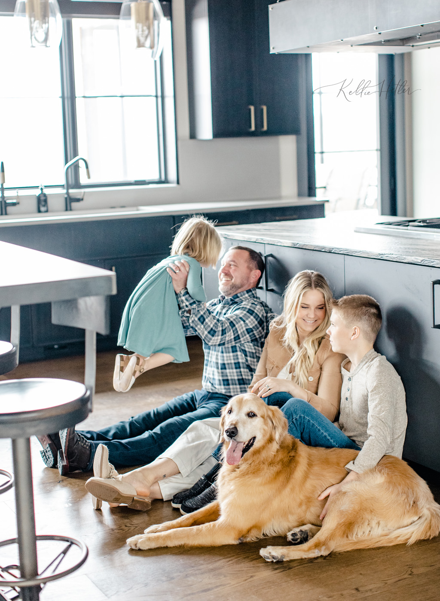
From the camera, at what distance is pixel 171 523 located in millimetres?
2053

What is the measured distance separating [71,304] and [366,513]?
40.9 inches

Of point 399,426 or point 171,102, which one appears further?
point 171,102

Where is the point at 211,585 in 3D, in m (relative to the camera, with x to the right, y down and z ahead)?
(-0.02, 0.76, 1.80)

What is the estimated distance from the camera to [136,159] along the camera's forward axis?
5.09 metres

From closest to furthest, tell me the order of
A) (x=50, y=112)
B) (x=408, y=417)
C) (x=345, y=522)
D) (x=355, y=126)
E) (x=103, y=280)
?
(x=103, y=280) < (x=345, y=522) < (x=408, y=417) < (x=50, y=112) < (x=355, y=126)

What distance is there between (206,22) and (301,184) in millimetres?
1512

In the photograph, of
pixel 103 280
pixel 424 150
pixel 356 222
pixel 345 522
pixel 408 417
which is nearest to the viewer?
pixel 103 280

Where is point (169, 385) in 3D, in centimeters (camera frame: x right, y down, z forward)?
(-27, 45, 360)

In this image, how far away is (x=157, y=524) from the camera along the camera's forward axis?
7.04 feet

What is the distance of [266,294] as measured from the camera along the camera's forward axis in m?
3.08

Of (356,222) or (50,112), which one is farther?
(50,112)

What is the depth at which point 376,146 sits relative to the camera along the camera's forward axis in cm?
625

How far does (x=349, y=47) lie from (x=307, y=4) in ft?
0.92

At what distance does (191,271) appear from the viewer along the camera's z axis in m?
2.62

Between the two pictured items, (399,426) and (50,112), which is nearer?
(399,426)

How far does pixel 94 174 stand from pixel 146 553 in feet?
11.4

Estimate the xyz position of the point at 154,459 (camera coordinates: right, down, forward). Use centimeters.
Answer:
(-25, 60, 257)

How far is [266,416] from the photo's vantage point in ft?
6.59

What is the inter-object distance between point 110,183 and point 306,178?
1618mm

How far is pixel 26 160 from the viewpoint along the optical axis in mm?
4699

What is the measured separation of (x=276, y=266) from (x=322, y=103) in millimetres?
3516

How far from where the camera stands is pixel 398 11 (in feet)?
8.09
